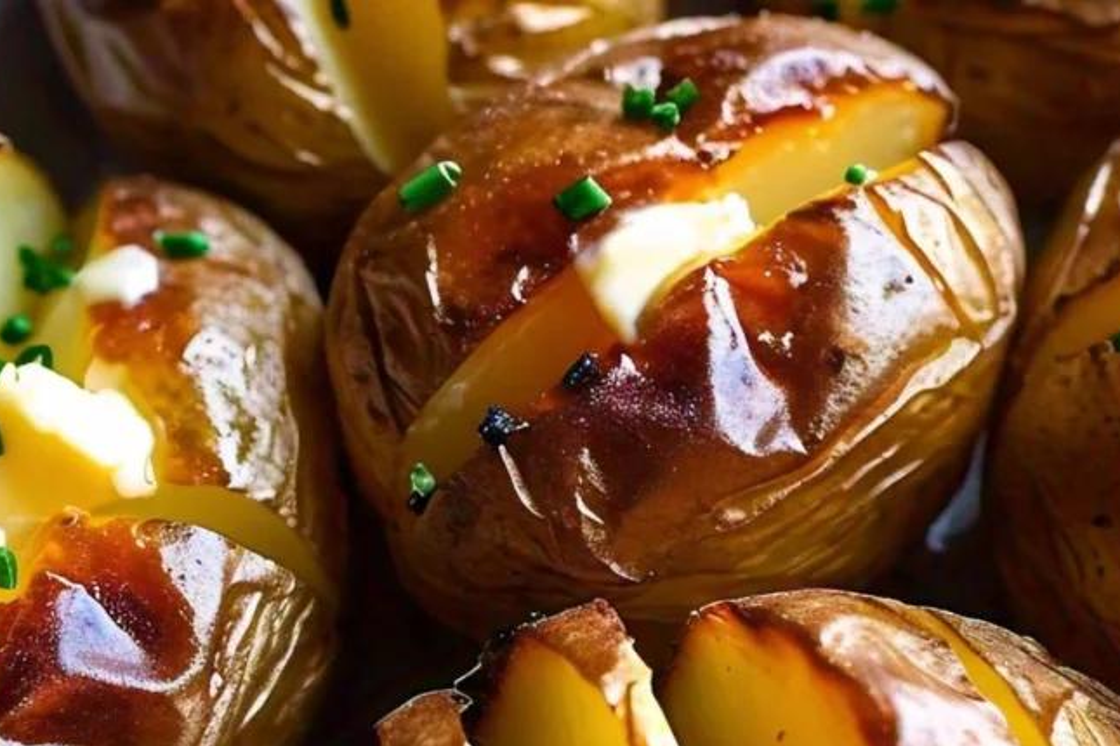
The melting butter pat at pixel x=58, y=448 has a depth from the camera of 25.2 centimeters.
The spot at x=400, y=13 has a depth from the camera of 28.8 centimeters.
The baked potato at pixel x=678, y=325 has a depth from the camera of 24.7 centimeters.
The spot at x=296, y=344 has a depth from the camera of 28.1 centimeters.
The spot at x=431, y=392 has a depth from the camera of 25.9 centimeters.
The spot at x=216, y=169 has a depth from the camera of 30.3 centimeters.
